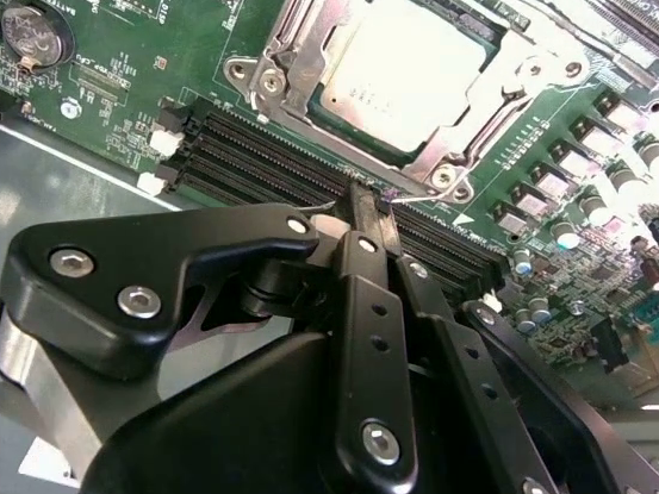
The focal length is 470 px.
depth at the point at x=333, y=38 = 14cm.
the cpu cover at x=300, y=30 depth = 14cm.
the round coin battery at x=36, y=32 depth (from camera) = 15cm.
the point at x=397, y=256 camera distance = 13cm.
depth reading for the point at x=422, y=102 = 15cm.
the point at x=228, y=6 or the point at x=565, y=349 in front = The point at x=228, y=6.
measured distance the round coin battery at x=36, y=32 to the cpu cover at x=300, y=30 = 9cm.
